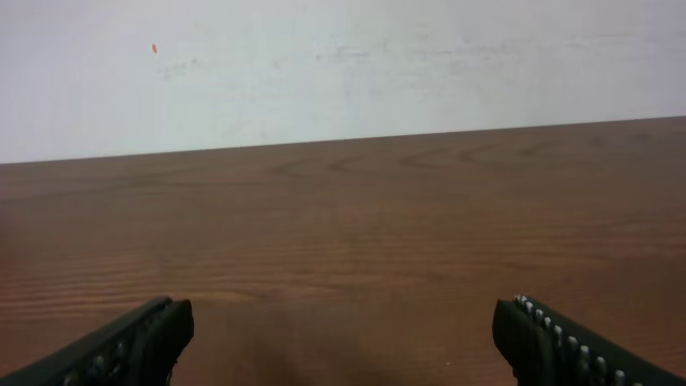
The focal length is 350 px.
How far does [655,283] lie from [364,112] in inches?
17.14

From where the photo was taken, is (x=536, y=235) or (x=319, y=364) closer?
(x=319, y=364)

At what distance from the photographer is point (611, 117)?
2.228ft

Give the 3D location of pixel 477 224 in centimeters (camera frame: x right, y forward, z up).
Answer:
(15.3, 40.3, -3.5)

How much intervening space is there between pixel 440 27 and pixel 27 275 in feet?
2.005

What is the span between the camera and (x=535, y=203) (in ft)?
1.436

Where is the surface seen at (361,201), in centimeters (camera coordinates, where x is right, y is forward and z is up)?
(2.0, 44.9, -0.9)

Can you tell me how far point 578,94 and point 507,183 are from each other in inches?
12.43

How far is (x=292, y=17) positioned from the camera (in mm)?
505

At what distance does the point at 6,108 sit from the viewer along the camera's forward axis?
51.8 cm

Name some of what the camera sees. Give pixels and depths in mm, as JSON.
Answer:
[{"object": "plain white wall", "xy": [343, 64], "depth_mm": 548}]

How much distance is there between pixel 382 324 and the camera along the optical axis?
29.0 cm

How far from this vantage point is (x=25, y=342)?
0.920 feet

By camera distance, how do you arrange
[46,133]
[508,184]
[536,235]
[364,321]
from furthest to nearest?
[46,133] → [508,184] → [536,235] → [364,321]

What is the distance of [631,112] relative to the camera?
0.681m

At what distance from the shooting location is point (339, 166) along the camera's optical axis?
0.532 meters

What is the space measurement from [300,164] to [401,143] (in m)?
0.181

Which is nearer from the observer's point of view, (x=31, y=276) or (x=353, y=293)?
(x=353, y=293)
